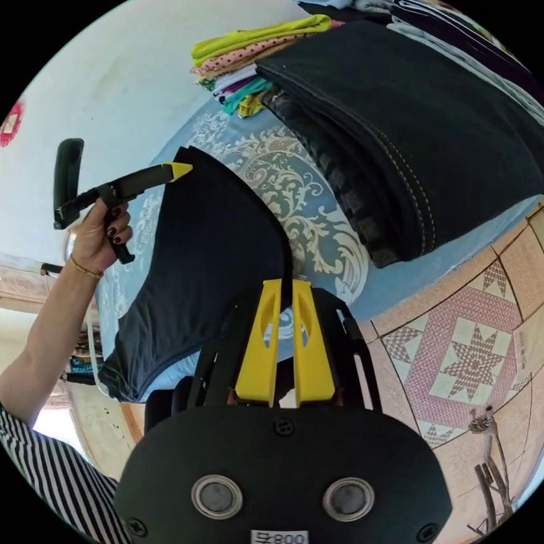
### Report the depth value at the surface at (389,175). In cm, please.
9.3 centimetres

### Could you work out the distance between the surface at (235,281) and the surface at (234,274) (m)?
0.013 metres

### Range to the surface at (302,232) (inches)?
10.3 inches

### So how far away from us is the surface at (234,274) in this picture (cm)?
30.4 centimetres

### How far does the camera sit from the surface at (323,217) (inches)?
9.7 inches

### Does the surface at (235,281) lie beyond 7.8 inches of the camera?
Yes

